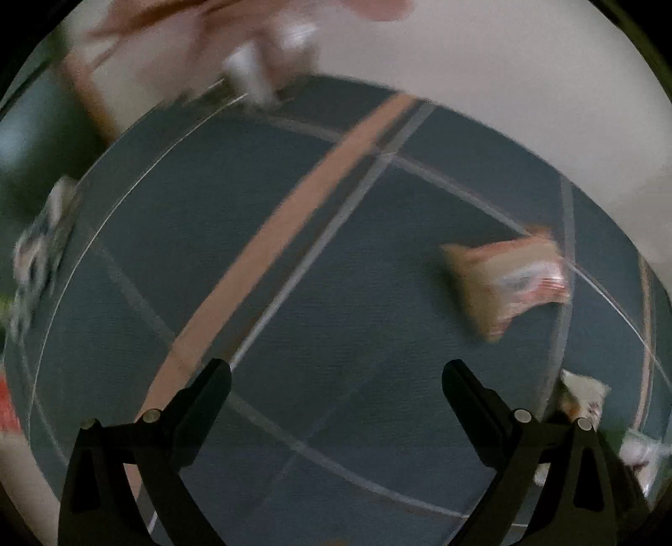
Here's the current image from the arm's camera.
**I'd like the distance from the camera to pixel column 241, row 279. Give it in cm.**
Depth: 16.4 cm.

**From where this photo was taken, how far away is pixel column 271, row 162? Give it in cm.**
Maybe 20.5 cm.

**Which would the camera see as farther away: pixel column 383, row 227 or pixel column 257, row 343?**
That's pixel column 383, row 227.

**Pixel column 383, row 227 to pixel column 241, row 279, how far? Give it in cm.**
The distance is about 10.4 cm.

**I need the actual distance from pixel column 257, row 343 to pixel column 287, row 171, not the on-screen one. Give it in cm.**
14.2 cm or so.

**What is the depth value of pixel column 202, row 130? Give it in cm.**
Somewhere near 23.7 cm.

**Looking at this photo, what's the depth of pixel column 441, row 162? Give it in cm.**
Somewhere near 20.6 cm.

